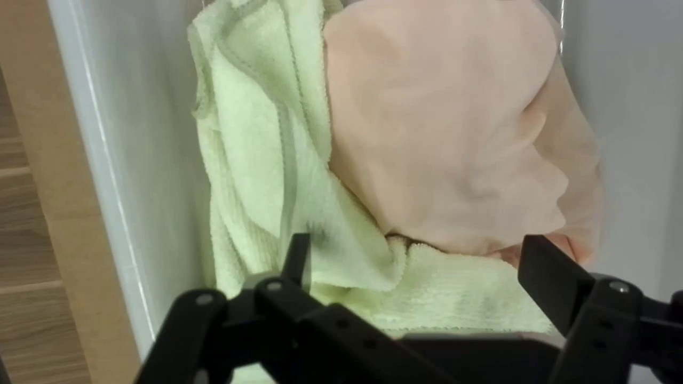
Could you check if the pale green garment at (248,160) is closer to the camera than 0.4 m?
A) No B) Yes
B)
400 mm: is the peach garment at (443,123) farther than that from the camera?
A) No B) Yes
A)
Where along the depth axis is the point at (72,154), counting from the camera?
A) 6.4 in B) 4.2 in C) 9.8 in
C)
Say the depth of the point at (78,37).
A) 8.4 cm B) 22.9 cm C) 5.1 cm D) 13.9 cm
D)
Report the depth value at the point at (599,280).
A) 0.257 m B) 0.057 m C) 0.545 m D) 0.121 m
D)
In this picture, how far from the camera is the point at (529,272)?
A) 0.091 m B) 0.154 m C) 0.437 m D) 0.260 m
B)
